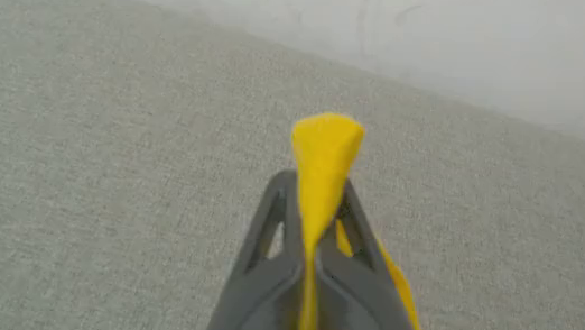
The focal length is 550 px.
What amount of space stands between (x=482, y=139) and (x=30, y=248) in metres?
0.258

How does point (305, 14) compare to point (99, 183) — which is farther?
point (305, 14)

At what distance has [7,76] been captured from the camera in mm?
319

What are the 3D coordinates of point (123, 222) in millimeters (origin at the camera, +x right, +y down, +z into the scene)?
(-75, 25, 255)

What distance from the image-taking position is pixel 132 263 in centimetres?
24.1

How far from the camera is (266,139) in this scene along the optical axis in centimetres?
31.1

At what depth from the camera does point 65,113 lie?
30.1cm

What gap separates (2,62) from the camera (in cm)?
32.8

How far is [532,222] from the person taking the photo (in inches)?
11.77

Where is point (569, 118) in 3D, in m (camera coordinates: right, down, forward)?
(0.269, -0.044, 0.520)

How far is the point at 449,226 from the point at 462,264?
0.080 ft

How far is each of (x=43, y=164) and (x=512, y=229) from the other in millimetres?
239

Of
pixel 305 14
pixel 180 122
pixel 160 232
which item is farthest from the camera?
pixel 305 14

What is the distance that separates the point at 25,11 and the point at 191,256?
0.231 metres

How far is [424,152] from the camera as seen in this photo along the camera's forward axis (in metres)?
0.328

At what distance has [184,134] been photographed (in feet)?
1.000

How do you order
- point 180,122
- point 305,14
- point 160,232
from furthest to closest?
point 305,14
point 180,122
point 160,232

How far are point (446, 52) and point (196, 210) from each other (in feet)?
1.067

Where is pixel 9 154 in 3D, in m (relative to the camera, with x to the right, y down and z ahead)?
(-0.136, -0.006, 0.276)

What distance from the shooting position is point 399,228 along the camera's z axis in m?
0.280

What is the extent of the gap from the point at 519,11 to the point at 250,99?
0.878ft
